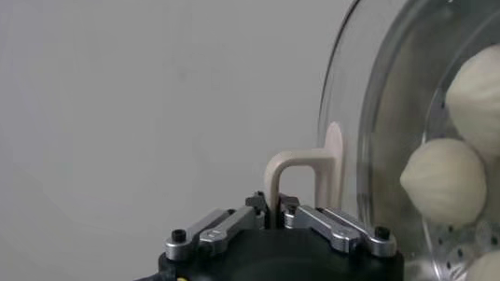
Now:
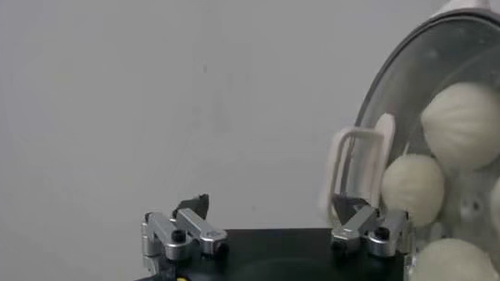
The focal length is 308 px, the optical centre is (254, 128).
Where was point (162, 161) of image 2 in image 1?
[153, 179]
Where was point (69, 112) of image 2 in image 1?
[42, 143]
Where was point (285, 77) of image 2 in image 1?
[274, 62]
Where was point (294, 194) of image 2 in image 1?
[304, 192]
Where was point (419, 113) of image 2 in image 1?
[436, 88]
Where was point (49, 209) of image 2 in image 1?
[42, 252]
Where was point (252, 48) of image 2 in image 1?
[230, 36]
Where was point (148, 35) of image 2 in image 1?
[112, 43]
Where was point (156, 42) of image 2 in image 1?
[122, 49]
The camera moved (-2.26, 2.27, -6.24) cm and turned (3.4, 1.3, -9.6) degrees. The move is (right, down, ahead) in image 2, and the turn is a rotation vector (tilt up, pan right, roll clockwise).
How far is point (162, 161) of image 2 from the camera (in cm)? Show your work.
Same point in image 1: (153, 179)
Lens distortion: small
Without the rotation = (153, 179) rotated by (-3.4, -1.3, 9.6) degrees = (135, 180)
Shift in x = 135 − 162 = -27 px
Pixels from centre = 135 − 254 = -119 px
Depth = (focal length × move right − pixels from centre × move ahead) / shift = (308 × (-2.26) − (-119) × (-6.24)) / (-27) = (-696.08 − 742.56) / (-27) = -1438.64 / (-27) = 53.3 cm
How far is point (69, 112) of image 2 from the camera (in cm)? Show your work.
Same point in image 1: (42, 143)
Lens distortion: small
Without the rotation = (42, 143) rotated by (-3.4, -1.3, 9.6) degrees = (30, 125)
Shift in x = 30 − 69 = -39 px
Pixels from centre = 30 − 254 = -224 px
Depth = (focal length × move right − pixels from centre × move ahead) / shift = (308 × (-2.26) − (-224) × (-6.24)) / (-39) = (-696.08 − 1397.76) / (-39) = -2093.84 / (-39) = 53.7 cm
